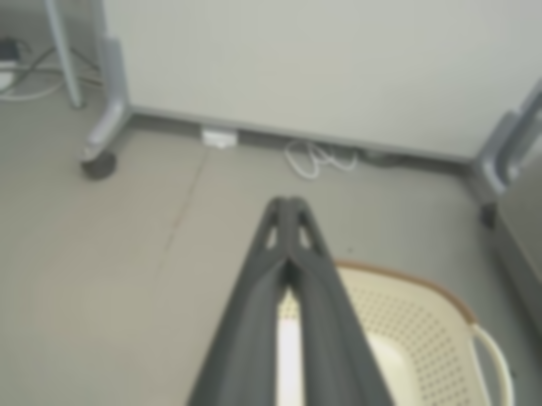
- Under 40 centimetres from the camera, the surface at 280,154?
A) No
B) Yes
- A) No
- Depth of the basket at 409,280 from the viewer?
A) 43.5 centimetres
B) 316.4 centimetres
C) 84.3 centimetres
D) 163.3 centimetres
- A) 43.5 centimetres
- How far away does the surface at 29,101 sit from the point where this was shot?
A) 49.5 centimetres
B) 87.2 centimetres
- B) 87.2 centimetres
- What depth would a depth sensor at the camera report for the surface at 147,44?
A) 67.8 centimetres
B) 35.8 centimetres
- A) 67.8 centimetres
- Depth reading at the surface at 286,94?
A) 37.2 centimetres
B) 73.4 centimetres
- B) 73.4 centimetres
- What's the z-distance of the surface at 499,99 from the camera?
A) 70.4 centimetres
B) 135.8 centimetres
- A) 70.4 centimetres
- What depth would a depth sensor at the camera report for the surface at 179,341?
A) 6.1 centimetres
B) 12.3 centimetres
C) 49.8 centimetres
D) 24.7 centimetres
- C) 49.8 centimetres
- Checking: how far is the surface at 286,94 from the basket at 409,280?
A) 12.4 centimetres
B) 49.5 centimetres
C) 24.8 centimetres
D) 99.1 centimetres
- B) 49.5 centimetres
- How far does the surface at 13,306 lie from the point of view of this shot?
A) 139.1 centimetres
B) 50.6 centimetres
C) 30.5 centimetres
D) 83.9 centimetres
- B) 50.6 centimetres
